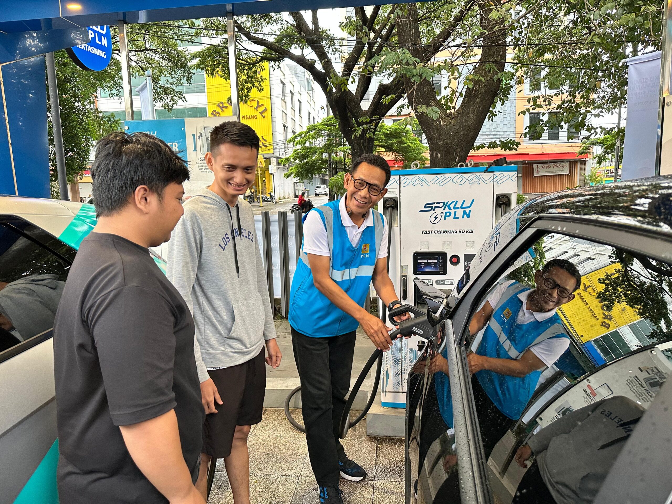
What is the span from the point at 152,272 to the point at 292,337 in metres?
1.49

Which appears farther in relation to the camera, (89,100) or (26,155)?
(89,100)

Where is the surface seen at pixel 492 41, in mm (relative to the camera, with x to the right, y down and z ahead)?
(2043, -2757, 6023)

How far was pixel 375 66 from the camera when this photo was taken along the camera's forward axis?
5.95 metres

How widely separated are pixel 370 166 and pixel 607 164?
4079cm

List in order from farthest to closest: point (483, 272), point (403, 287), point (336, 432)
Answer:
1. point (403, 287)
2. point (336, 432)
3. point (483, 272)

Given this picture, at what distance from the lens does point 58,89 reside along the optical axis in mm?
11117

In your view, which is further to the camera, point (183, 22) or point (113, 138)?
point (183, 22)

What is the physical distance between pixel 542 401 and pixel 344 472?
198 centimetres

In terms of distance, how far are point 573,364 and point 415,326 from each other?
3.43 feet

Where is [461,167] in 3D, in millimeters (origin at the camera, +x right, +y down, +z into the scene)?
(1000, -679, 3684)

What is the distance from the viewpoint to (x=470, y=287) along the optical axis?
1666 mm

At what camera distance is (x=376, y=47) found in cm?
869

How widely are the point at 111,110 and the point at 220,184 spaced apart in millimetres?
14567

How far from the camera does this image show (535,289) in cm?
130

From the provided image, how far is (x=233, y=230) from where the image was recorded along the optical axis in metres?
2.08

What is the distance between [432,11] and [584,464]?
26.3ft

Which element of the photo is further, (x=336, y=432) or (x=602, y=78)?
(x=602, y=78)

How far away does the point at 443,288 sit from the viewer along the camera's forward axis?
3205 mm

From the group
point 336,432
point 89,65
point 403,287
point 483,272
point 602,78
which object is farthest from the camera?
point 602,78

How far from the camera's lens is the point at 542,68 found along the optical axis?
6809 millimetres

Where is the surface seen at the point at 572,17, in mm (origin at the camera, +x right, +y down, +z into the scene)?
(3653, -3620, 7105)

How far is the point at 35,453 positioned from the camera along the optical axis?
132cm
